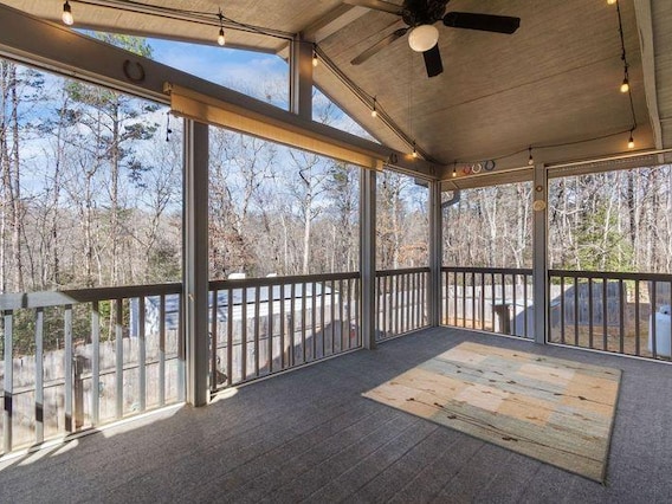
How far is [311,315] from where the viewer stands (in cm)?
390

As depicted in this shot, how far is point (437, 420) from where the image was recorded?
2.46 m

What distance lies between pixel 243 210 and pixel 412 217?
311cm

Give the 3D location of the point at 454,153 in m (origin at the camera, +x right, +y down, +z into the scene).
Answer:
(1.69, -1.40, 4.94)

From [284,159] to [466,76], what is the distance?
2.27m

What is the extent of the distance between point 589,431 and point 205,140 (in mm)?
3381

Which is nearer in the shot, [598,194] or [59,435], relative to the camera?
[59,435]

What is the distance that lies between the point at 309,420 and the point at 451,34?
3366 millimetres

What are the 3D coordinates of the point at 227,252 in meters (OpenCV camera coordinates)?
(-1.13, 0.01, 3.67)

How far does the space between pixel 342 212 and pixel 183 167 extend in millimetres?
2511

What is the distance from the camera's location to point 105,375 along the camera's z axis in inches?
106

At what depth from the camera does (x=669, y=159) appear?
12.9 ft

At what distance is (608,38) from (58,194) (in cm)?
434

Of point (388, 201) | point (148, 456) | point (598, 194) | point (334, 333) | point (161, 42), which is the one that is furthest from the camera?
point (598, 194)

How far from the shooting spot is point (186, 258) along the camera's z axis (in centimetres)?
271

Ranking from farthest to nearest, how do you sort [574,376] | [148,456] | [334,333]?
[334,333]
[574,376]
[148,456]

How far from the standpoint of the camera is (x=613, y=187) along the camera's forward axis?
7.51m

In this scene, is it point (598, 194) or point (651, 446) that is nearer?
point (651, 446)

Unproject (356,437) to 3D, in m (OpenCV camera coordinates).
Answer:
(0.13, 1.19, 2.25)

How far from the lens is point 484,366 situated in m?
3.58

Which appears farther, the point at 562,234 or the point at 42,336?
the point at 562,234

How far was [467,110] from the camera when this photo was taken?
397 cm

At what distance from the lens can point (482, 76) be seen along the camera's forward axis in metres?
3.44
